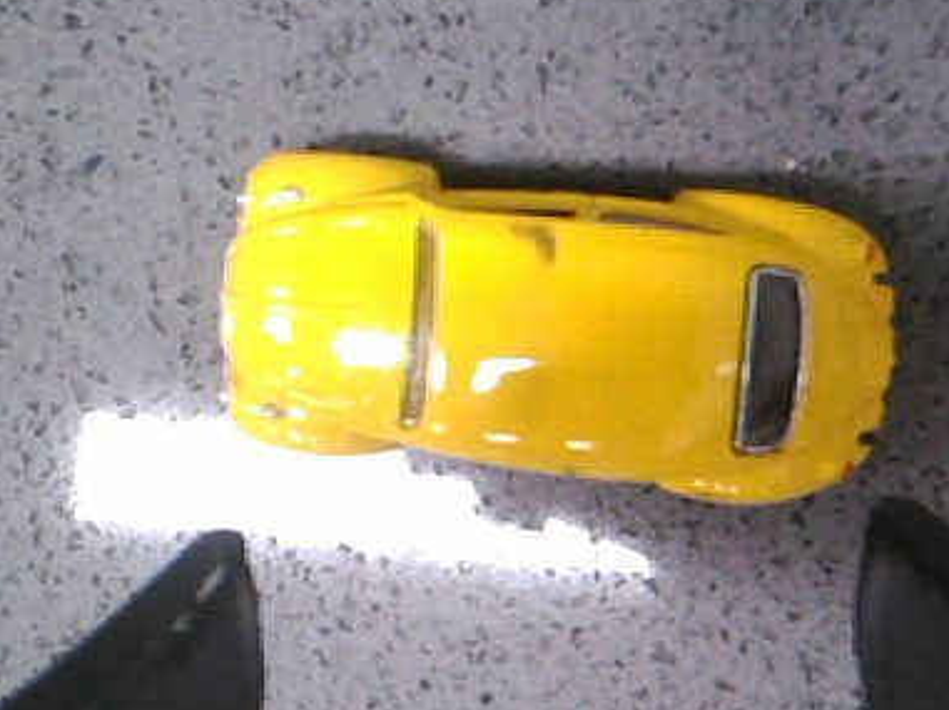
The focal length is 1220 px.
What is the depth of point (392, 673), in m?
0.209
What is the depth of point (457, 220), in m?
0.175
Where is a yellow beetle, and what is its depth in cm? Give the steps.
Location: (691, 345)
Edges: (225, 285), (890, 367)
Size in pixels = √((890 - 225)² + (367 - 285)²) = 670 px
Physical size ≈ 10.2 cm
Distance = focal length × physical size / size in pixels = 1220 × 10.2 / 670 = 18.6 cm
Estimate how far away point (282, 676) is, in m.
0.211
